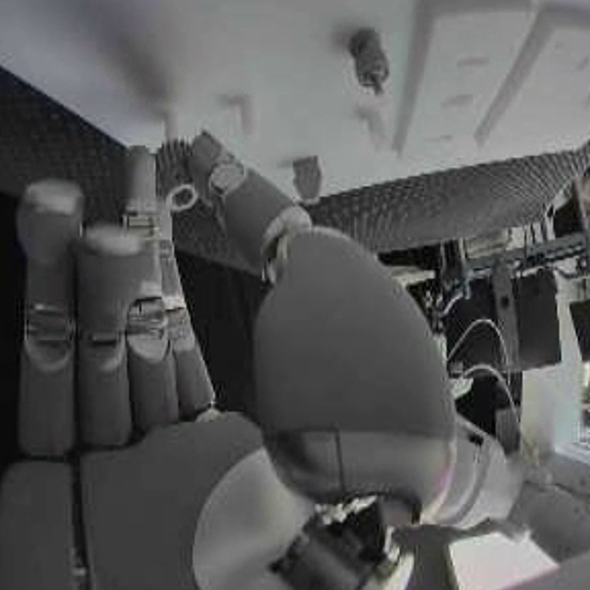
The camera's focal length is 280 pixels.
measured distance the spot at pixel column 330, row 140 to the spot at pixel column 431, row 85 (centimeters):
7
measured distance the spot at pixel column 363, row 222 to the small peg seen at column 369, row 60 (centimeters):
29
measured distance the spot at pixel column 261, row 166 to the spot at pixel column 326, row 125 (centimeters):
6
measured distance the spot at pixel column 97, row 7 to the spot at pixel column 212, row 21 (centimeters):
4
lens-to-small peg seen at column 369, row 60 distance (centimeters):
9
camera-to-spot at pixel column 326, row 125 distance (centimeters):
16
relative depth the spot at pixel column 363, row 222 wrt the spot at pixel column 431, row 85 (centimeters):
26
depth reading for the spot at pixel column 97, row 7 (centimeters):
5
